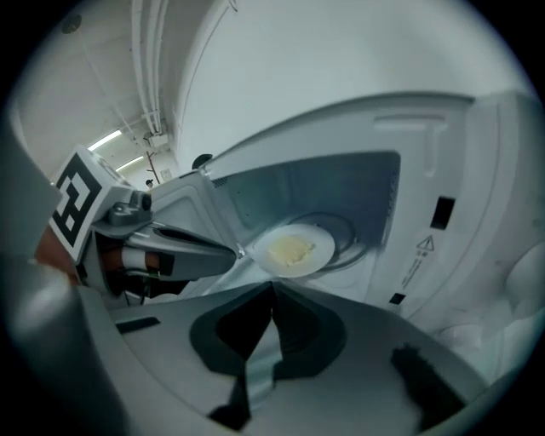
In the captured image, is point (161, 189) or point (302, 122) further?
point (161, 189)

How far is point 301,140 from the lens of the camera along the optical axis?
87mm

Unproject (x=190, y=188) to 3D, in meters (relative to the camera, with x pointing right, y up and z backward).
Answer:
(-0.158, 0.053, -0.219)

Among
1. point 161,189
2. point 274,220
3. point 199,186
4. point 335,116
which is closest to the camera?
point 335,116

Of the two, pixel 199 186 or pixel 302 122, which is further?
pixel 199 186

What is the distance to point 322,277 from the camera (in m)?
0.19

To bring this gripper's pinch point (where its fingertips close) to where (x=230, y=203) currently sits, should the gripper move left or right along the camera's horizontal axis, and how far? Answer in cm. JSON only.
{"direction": "left", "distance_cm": 9.0}

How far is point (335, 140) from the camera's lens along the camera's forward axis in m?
0.07

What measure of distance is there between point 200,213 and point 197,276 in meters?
0.17

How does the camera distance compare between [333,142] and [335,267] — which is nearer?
[333,142]

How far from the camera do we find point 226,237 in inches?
11.33

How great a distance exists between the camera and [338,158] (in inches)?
11.57

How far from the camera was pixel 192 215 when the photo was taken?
22.8 cm

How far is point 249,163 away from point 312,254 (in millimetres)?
177

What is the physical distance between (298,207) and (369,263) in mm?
297

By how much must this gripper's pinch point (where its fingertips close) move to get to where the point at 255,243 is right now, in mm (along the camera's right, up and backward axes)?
(-36, -16, -208)

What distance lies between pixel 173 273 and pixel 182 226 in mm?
160

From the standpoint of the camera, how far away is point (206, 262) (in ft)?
0.35

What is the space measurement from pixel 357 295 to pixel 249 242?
0.854ft

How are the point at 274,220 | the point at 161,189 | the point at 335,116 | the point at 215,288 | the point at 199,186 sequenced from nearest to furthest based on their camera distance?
the point at 335,116
the point at 161,189
the point at 199,186
the point at 215,288
the point at 274,220

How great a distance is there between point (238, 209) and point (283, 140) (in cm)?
23.1

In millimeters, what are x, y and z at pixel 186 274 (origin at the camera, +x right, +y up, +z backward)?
(-76, -51, -95)

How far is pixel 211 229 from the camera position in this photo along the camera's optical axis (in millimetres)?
261

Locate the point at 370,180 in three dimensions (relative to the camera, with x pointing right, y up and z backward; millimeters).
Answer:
(234, 87, -261)

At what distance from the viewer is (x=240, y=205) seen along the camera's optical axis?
30.8 cm

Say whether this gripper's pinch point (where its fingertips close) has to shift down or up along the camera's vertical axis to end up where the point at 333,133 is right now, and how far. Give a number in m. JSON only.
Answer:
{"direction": "up", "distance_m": 0.107}

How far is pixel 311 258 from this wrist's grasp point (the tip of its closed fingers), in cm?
12.8
